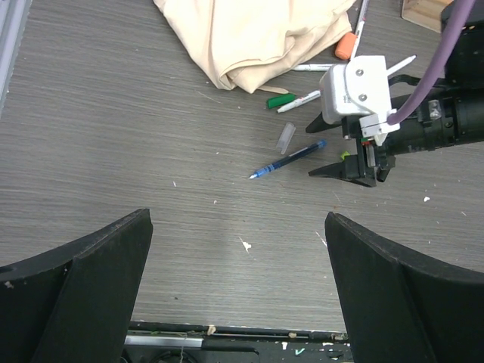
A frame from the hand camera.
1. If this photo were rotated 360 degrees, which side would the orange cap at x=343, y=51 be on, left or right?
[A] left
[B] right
[B]
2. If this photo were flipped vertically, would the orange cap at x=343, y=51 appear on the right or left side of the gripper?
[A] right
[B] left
[A]
